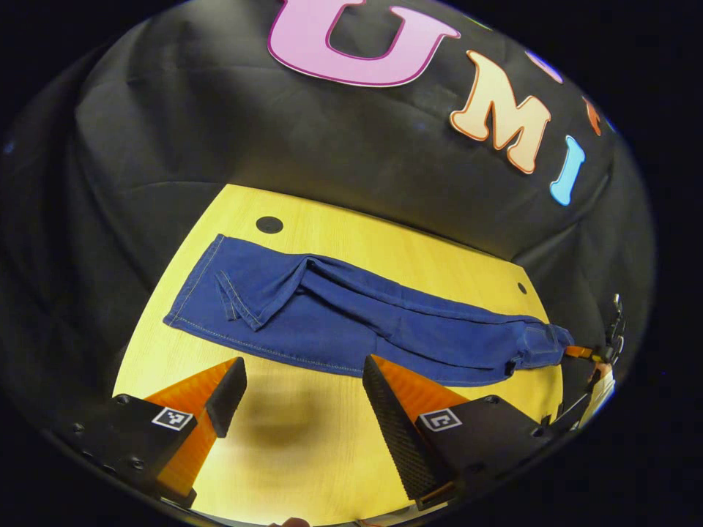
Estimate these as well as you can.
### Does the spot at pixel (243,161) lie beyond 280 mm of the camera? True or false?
true

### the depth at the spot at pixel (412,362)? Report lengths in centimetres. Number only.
32.9

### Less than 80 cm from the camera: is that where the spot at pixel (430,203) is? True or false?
true

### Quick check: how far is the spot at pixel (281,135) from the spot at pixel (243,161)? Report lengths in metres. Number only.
0.114

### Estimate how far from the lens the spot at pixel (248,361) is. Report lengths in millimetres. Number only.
251

